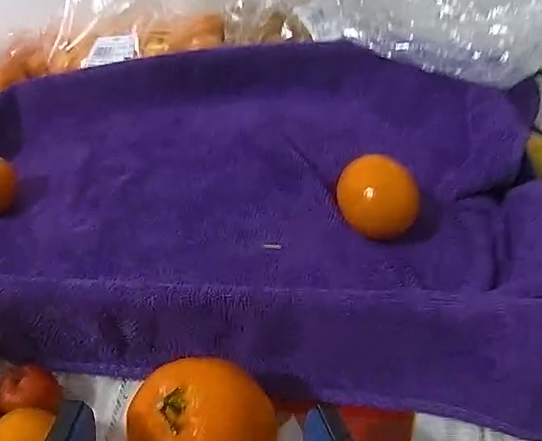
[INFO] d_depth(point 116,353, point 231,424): 4 cm
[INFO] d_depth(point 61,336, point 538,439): 3 cm
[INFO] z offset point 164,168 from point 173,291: 12 cm
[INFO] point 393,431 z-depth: 14 cm
